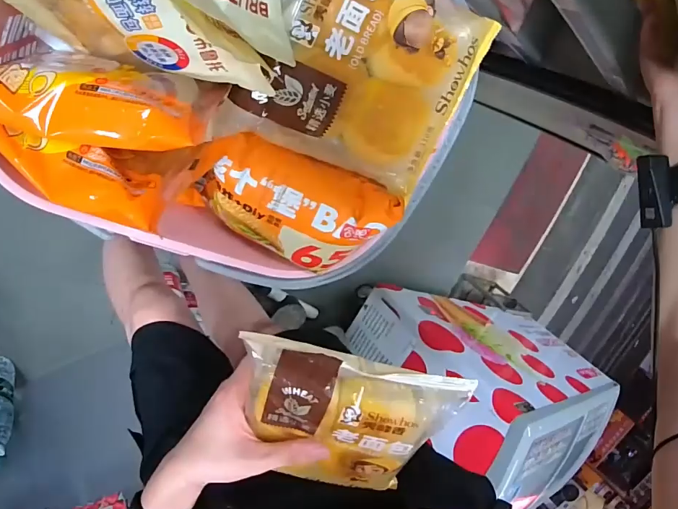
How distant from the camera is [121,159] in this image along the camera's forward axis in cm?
23.3

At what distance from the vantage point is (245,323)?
79.7cm

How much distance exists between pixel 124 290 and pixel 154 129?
0.479 meters

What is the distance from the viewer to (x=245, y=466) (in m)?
0.328

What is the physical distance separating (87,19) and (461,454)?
1221 mm

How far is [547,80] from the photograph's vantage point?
684 mm

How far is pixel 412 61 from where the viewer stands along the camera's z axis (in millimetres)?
295

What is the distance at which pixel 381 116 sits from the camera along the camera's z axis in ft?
1.044

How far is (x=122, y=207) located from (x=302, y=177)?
153mm

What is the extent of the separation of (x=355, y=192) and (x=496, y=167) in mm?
1647

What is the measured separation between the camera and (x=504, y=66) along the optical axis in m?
0.718

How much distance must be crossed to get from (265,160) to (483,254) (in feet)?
8.208

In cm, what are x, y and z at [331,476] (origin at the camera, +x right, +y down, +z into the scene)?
(-0.9, 20.4, 37.0)

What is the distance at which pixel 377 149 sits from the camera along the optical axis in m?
0.331

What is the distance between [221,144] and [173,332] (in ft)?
1.155

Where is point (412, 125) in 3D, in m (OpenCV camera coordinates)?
(0.056, -0.098, 0.326)

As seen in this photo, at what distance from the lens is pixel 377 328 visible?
1426 millimetres

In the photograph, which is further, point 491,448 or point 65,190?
point 491,448

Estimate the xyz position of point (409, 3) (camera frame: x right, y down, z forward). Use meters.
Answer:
(0.047, -0.170, 0.266)
